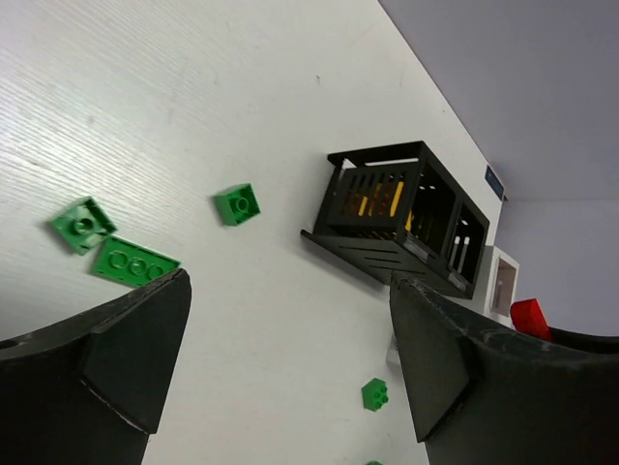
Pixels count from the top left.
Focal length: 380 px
Report the depth value at point column 352, row 147. Give it in inches. about 19.6 inches
I'd like the distance from the camera to point column 162, row 288. Give it in inches. about 4.8 inches
How far from the camera would you say point column 517, row 224 is? Give it in inches. about 34.3 inches
Point column 482, row 53 from point column 120, row 437, distance? Give it in inches. about 25.0 inches
Distance from camera: which is greater, point column 482, row 53 or point column 49, row 54? point column 482, row 53
Give me the range from the camera to point column 120, row 437. Give it in inches. about 3.7 inches
Where along the depth axis is point column 501, row 215, counting from the camera? Give it in inches. about 35.7 inches
